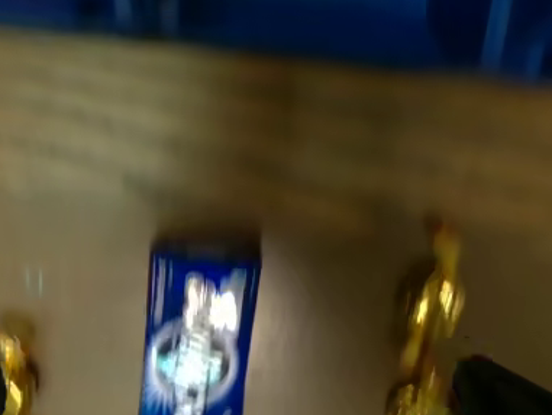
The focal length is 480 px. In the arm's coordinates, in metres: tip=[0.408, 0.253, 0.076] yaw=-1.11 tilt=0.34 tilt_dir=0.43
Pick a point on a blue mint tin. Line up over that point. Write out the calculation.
Blue mint tin: at (203, 270)
Where the gripper would land: (236, 269)
Gap right in the picture: about -0.010 m
Gap up in the picture: about 0.000 m
Picture right, in the arm's axes = (cos(yaw), sin(yaw)) = (cos(-1.11), sin(-1.11)) = (0.445, -0.896)
Picture up, in the arm's axes = (-sin(yaw), cos(yaw)) = (0.896, 0.445)
Move = gap right * picture right + gap up * picture up = -0.010 * (0.445, -0.896) + 0.000 * (0.896, 0.445) = (-0.004, 0.009) m
Target = tip + move = (0.408, 0.253) + (-0.004, 0.009) = (0.404, 0.262) m
Distance to move = sqrt((-0.004)^2 + 0.009^2) = 0.010 m
Lined up before moving (within 0.02 m)? 0.010 < 0.02, so yes
